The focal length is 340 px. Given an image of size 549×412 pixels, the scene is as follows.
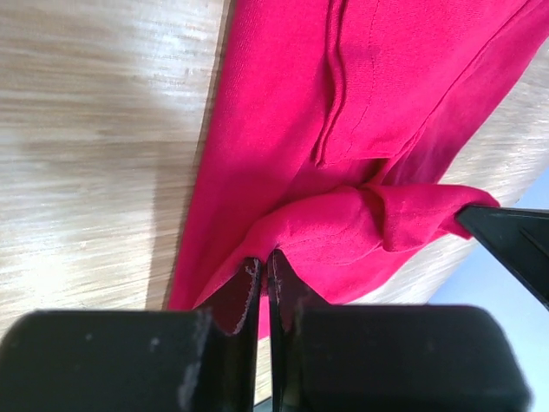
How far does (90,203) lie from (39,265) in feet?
0.11

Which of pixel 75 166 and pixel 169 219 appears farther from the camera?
pixel 169 219

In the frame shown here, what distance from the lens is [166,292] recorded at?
0.19 m

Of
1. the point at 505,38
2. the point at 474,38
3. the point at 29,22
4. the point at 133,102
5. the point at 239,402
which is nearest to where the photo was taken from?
the point at 239,402

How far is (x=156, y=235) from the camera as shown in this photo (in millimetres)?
160

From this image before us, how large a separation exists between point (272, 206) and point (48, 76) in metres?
0.11

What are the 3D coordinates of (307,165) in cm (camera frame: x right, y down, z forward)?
(1.7, -2.1, 17.9)

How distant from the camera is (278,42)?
4.98 inches

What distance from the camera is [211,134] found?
0.14 meters

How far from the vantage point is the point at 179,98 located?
0.401 ft

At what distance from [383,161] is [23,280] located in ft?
0.63

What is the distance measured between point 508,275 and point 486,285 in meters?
0.05

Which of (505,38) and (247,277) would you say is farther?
(505,38)

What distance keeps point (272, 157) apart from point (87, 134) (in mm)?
77

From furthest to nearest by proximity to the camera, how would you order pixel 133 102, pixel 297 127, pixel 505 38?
pixel 505 38
pixel 297 127
pixel 133 102

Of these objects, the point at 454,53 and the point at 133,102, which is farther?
the point at 454,53

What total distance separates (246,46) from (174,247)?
4.01 inches

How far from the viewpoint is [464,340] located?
0.105 feet

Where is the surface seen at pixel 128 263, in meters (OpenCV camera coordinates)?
(-0.069, 0.027, 0.161)

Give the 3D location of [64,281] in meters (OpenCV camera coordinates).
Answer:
(-0.092, 0.033, 0.147)

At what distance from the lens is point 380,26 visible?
0.14 m

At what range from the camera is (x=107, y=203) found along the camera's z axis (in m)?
0.13

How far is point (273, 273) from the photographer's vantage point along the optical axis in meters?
0.11
